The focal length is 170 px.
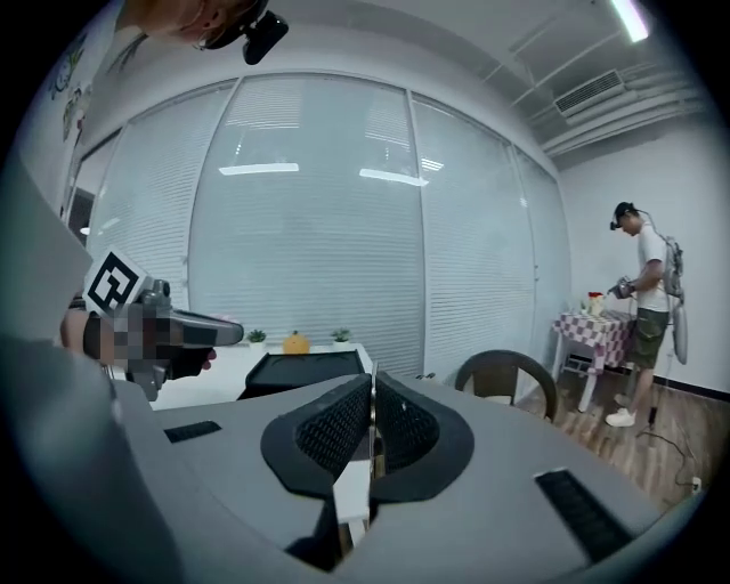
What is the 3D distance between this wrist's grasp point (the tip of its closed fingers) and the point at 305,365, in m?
0.331

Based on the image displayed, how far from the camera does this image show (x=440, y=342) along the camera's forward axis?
2.678ft

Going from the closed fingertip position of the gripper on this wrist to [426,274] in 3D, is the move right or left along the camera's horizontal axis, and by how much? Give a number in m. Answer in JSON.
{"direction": "right", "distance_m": 0.282}

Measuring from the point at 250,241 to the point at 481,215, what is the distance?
124.0 centimetres

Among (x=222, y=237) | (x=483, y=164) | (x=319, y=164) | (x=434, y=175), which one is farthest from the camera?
(x=483, y=164)

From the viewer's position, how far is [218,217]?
58.1 cm

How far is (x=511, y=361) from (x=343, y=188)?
123.7 cm

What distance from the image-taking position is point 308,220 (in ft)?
2.214

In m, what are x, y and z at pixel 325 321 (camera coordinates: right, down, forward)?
(-0.176, 0.127, 0.697)

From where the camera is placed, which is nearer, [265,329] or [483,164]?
[265,329]

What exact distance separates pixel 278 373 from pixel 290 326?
14.29 inches

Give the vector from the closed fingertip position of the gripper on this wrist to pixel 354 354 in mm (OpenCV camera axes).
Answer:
(-31, 120, 343)

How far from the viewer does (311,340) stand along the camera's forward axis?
68.5 centimetres

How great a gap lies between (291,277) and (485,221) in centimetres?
111.6

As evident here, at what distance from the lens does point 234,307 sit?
2.005ft

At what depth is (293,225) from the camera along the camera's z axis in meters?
0.662

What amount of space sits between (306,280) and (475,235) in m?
0.926

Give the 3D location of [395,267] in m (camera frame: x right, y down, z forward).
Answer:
(0.122, -0.103, 0.761)

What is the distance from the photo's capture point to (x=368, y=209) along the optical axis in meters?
0.732

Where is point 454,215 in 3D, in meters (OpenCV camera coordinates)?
(0.469, -0.411, 0.836)

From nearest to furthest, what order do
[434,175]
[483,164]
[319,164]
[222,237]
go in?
[222,237] < [319,164] < [434,175] < [483,164]

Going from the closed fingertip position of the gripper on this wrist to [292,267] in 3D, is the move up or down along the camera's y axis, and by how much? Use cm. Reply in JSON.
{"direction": "up", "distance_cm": 14.7}

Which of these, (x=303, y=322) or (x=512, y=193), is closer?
(x=303, y=322)

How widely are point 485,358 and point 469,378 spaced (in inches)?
5.60

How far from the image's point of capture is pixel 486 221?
89.6cm

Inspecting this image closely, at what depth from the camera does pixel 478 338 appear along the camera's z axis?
2.884 ft

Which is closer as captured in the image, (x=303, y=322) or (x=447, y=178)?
(x=303, y=322)
